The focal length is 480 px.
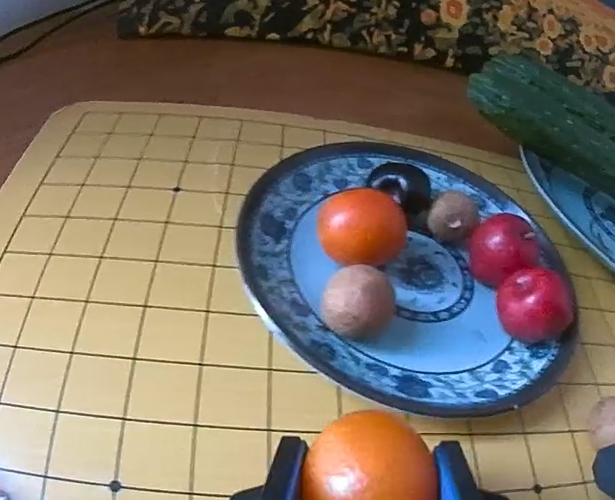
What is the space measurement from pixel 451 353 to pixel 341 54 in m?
0.288

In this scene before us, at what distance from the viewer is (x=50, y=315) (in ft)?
0.522

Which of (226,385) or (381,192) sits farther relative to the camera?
(381,192)

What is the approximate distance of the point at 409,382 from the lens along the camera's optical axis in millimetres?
156

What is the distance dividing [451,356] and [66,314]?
14.6 cm

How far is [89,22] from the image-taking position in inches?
14.46

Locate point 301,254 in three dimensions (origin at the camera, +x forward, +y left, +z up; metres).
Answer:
(0.192, 0.002, -0.002)

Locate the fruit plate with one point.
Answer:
(277, 308)

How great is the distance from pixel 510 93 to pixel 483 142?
6.0cm

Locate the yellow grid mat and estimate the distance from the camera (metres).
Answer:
(90, 297), 0.168 metres

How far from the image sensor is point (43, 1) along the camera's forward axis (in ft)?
1.150

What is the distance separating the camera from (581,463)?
14.8 centimetres

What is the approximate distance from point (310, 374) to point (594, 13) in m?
0.458

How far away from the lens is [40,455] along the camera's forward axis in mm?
123

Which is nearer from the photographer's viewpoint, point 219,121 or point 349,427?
point 349,427

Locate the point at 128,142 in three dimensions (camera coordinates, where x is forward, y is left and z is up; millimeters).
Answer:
(238, 95, 59)

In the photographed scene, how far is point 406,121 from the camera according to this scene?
307mm

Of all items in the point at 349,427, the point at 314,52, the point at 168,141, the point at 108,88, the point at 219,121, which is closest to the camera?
the point at 349,427

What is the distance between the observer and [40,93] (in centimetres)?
27.6
